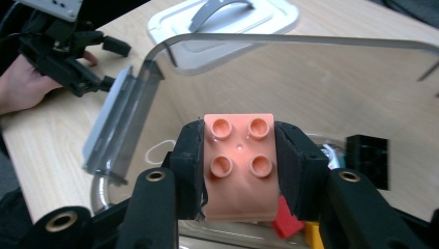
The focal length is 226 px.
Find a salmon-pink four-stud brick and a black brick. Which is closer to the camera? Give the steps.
Salmon-pink four-stud brick: at (239, 166), depth: about 10.4 cm
Black brick: at (368, 158), depth: about 20.7 cm
Compare the depths: 10.4 < 20.7
Closer: salmon-pink four-stud brick
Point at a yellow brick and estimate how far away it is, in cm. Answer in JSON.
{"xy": [313, 233], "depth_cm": 19.4}
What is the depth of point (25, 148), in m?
0.30
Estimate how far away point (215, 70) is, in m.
0.22
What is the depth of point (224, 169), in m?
0.10
